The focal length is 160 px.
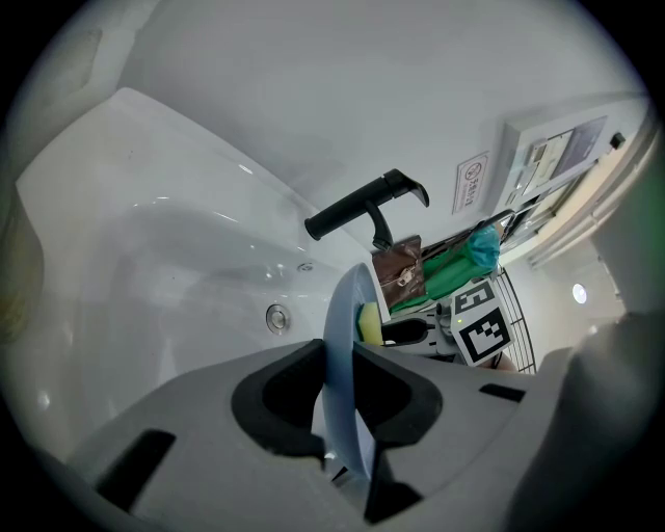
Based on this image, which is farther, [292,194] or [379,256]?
[379,256]

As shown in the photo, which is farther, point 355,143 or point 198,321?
point 355,143

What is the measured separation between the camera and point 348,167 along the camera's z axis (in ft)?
0.92

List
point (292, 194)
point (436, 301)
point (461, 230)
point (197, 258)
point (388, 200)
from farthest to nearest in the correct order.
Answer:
point (436, 301) > point (461, 230) > point (292, 194) > point (388, 200) > point (197, 258)

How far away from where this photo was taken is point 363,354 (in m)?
0.08

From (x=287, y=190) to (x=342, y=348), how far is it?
10.07 inches

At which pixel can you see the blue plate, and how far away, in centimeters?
(344, 338), 9.4 centimeters

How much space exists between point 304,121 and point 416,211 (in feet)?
1.33

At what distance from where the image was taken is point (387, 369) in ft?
0.21

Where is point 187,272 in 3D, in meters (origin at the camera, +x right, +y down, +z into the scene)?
(-0.197, 0.011, 0.169)

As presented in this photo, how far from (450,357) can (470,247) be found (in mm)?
733

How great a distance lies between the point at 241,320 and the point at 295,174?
10.72 inches

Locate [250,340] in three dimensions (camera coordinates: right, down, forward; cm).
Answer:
(-13.2, 12.2, 22.3)

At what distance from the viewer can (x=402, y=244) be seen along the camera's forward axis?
0.58 metres

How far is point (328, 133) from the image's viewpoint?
0.21 metres

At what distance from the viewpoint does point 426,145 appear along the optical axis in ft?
0.83

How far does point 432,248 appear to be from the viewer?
2.107ft

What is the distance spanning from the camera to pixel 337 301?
0.357ft
